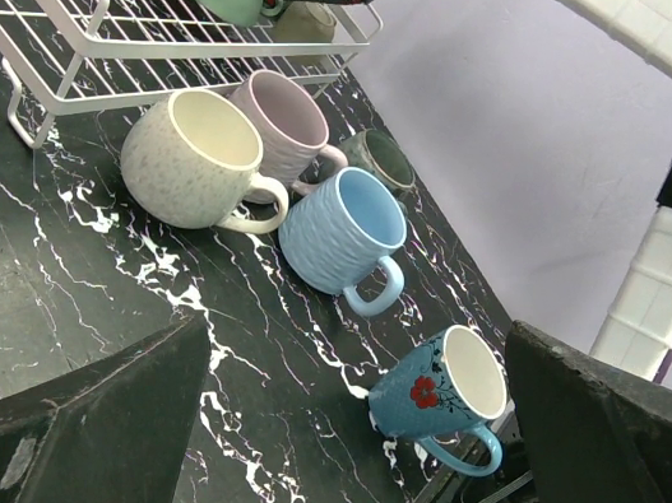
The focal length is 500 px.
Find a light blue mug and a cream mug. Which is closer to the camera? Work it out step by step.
Light blue mug: pixel (444, 387), depth ≈ 38.7 cm
Cream mug: pixel (193, 152), depth ≈ 34.0 cm
Depths: 34.0 < 38.7
Answer: cream mug
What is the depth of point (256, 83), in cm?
45.5
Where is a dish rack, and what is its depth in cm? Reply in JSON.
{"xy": [93, 33], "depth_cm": 29.4}
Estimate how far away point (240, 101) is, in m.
0.430
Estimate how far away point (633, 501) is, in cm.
7.8
